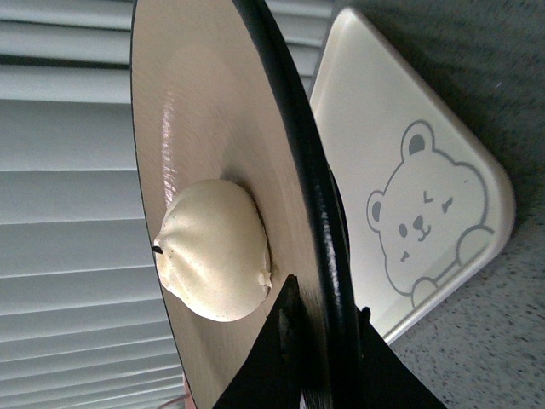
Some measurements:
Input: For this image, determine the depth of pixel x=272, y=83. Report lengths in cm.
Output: 6.0 cm.
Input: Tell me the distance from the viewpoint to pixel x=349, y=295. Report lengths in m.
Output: 0.062 m.
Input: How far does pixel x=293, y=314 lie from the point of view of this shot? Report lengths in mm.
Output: 78 mm.
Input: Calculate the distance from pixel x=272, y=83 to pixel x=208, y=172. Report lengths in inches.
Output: 4.9 in.
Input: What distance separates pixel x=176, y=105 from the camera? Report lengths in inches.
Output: 7.0 in.
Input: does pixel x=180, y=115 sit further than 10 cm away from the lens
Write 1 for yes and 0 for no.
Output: 1
